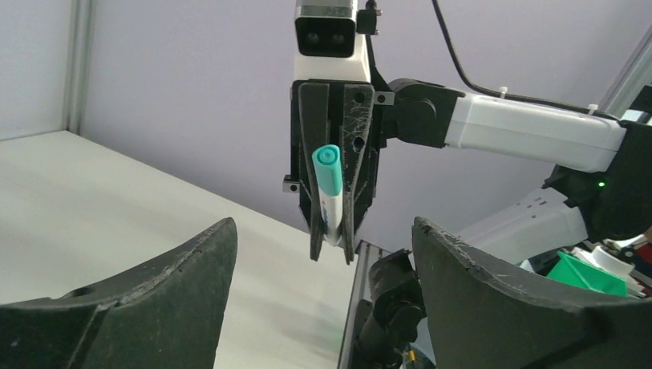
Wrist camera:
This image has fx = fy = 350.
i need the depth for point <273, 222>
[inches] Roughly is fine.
Depth: 28 inches.
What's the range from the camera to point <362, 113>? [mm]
Estimated at 244 millimeters.
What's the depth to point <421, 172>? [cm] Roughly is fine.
Approximately 72 centimeters.
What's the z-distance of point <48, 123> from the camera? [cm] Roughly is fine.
Approximately 74 centimeters.
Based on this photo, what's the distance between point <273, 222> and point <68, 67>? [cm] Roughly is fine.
Around 55 centimeters, point to point.
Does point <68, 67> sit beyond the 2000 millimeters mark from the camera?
no
